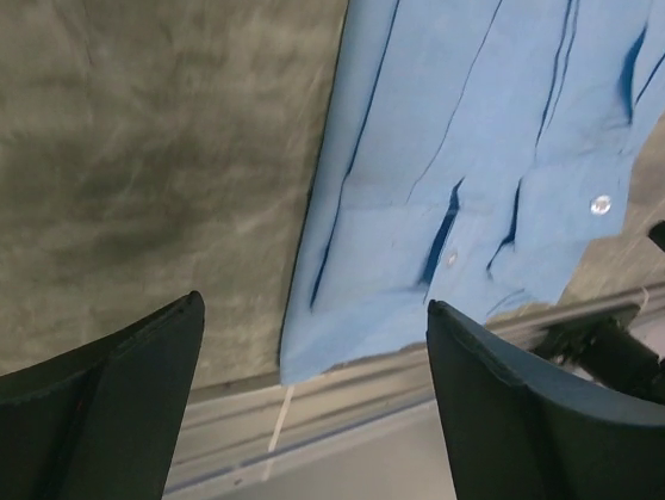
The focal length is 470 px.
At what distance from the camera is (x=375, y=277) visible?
0.769 feet

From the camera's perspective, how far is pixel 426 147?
0.20 metres

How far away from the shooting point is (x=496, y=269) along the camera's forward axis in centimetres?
30.5

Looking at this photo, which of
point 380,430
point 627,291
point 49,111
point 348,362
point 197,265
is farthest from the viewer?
point 627,291

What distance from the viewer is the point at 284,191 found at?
0.19 meters

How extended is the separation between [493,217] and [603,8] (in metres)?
0.11

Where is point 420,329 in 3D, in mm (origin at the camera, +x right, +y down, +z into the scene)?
(56, 51, 297)

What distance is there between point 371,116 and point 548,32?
0.10 meters

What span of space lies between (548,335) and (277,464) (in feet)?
0.99

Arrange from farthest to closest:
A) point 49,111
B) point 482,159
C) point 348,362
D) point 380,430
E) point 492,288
point 380,430, point 492,288, point 348,362, point 482,159, point 49,111

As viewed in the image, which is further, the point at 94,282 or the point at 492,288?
the point at 492,288

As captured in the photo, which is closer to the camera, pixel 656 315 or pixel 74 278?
pixel 74 278

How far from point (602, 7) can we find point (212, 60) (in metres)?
0.19

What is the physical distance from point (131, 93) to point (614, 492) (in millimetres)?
144

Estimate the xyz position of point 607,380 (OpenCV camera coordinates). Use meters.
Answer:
(0.286, 0.135, 0.481)

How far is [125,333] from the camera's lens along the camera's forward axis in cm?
10.7

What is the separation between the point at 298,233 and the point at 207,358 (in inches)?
2.92

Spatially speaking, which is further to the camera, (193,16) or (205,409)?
(205,409)

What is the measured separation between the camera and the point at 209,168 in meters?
0.16

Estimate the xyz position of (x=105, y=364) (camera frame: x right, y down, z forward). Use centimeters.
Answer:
(-4.3, 2.2, 8.8)

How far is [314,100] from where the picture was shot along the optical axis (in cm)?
17.0

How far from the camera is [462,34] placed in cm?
18.3

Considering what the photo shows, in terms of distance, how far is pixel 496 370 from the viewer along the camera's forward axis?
0.09 m
